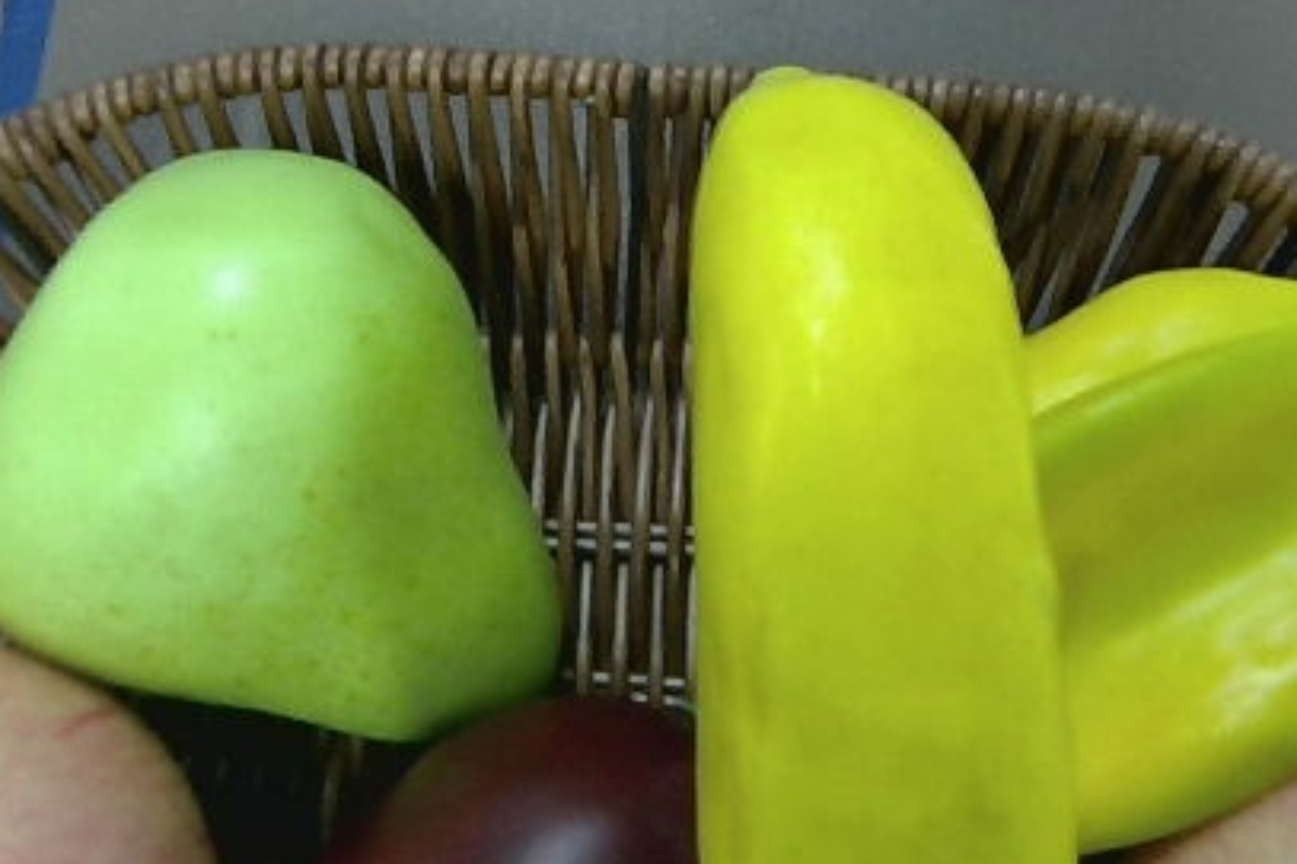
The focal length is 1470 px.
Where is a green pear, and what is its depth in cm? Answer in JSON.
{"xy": [243, 435], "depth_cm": 17.6}
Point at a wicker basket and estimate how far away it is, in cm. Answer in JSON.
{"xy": [498, 119], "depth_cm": 23.2}
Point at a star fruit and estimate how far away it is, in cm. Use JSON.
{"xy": [1263, 527], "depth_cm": 17.2}
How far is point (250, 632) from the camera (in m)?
0.180
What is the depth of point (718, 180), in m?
0.129
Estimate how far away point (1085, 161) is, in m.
0.226
